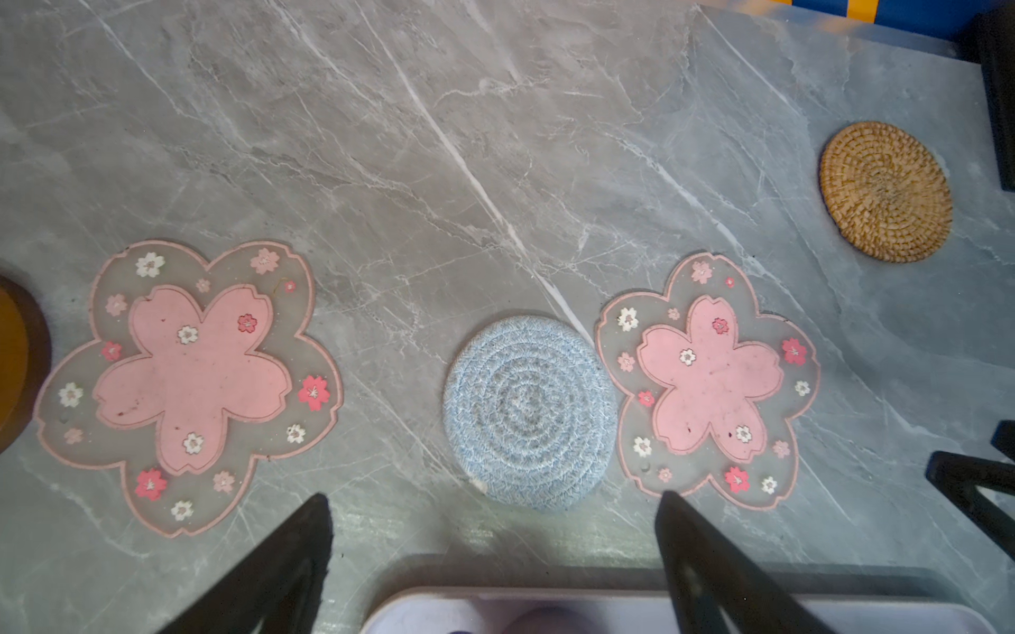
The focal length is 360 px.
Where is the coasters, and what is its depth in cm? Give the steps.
Location: (527, 411)
Endpoints: (443, 397), (616, 424)
Size in the image = sqrt((616 - 443)**2 + (424 - 397)**2) = 175 px
Actual size ~ 10.8 cm
Depth = focal length * actual size / size in the image = 360 * 10.8 / 175 = 22.2 cm
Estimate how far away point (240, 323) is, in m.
0.21
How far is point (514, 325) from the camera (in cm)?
22.3
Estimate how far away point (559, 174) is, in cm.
24.6
